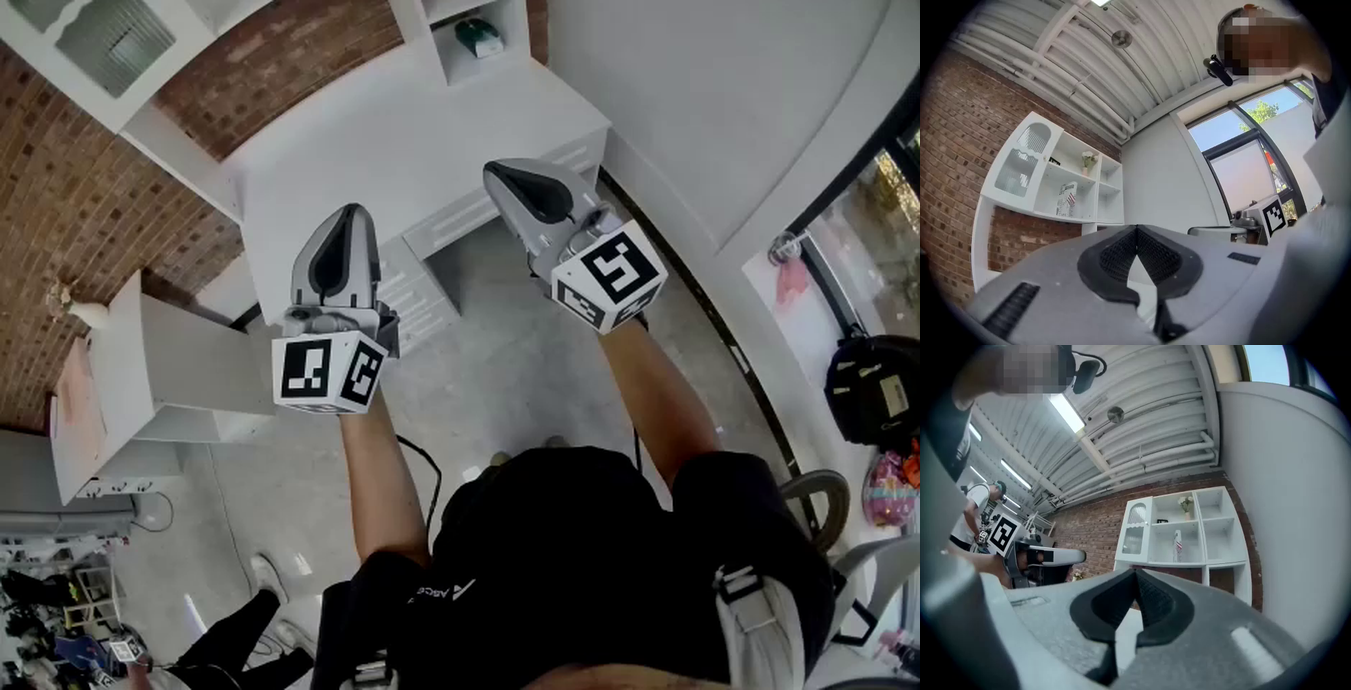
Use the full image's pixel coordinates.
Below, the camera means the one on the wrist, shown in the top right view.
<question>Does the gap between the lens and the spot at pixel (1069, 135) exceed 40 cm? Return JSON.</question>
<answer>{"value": true}</answer>
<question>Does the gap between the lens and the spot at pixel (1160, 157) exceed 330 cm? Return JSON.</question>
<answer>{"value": false}</answer>
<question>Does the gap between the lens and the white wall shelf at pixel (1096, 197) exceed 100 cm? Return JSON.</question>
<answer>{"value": false}</answer>
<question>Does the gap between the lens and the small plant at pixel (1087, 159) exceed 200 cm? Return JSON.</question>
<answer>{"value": false}</answer>
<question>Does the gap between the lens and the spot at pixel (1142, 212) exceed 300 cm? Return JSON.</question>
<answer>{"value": false}</answer>
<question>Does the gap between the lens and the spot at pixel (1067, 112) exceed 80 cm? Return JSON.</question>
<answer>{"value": true}</answer>
